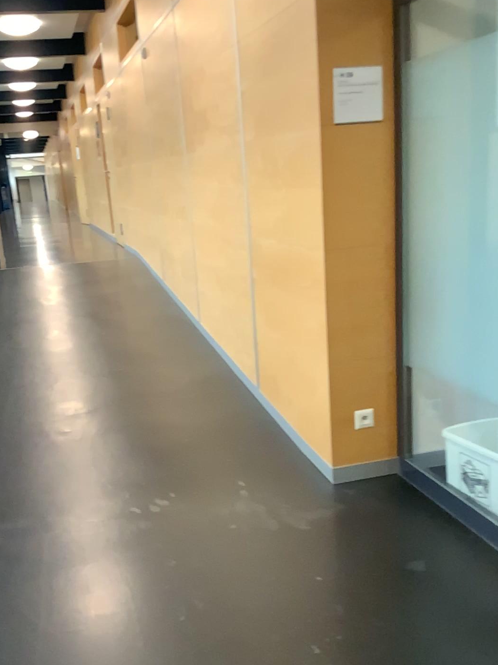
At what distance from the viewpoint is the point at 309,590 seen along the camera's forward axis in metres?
2.56

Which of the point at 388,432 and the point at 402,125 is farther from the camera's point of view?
the point at 388,432

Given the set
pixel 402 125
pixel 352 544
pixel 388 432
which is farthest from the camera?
pixel 388 432

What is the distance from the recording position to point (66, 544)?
2.98m

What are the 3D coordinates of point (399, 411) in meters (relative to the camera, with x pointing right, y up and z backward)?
(0.68, -0.36, -3.43)

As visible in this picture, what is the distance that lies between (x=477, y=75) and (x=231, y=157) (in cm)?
169

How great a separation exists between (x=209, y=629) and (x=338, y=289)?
150 cm

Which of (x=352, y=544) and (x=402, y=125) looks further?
(x=402, y=125)

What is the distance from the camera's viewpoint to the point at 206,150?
5.04m

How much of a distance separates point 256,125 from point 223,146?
2.13ft

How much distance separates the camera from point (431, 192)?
317cm

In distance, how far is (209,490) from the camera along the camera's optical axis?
3.42 m

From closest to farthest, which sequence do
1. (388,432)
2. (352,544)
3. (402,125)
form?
(352,544)
(402,125)
(388,432)

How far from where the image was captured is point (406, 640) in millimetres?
2254

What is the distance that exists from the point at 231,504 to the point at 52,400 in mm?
1770

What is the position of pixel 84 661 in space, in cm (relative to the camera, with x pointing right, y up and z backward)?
(-50, -99, -223)

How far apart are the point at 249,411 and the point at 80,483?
1177 mm

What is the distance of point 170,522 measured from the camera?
3124mm

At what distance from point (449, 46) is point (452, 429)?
157cm

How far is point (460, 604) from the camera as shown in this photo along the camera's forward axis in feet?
7.96

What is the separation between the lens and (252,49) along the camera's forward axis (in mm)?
3930

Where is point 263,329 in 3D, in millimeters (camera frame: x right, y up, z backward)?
(79, 17, -4226)
